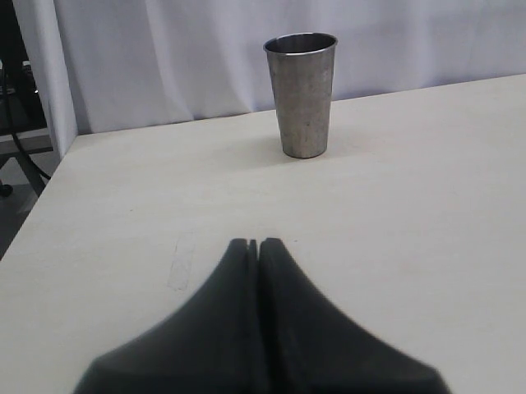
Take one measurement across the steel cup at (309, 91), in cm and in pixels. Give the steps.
Actual size ≈ 16.1 cm
Endpoints: (298, 33), (321, 154)
Apparent size = √((321 − 298)² + (154 − 33)²) = 123 px
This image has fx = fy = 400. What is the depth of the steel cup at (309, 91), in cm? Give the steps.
Depth = focal length × actual size / apparent size = 400 × 16.1 / 123 = 52.4 cm
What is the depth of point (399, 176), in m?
0.480
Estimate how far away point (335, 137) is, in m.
0.583
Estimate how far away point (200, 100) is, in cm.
66.6
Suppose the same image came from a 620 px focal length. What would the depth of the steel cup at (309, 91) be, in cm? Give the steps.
Depth = focal length × actual size / apparent size = 620 × 16.1 / 123 = 81.2 cm
